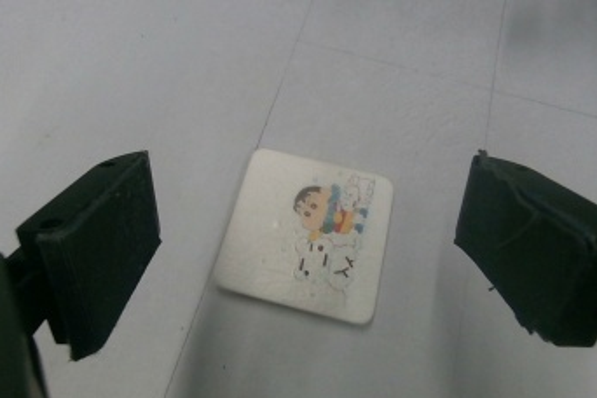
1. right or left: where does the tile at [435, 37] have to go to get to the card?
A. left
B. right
A
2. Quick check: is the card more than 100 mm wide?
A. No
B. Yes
A
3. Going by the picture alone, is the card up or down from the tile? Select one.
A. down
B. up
A
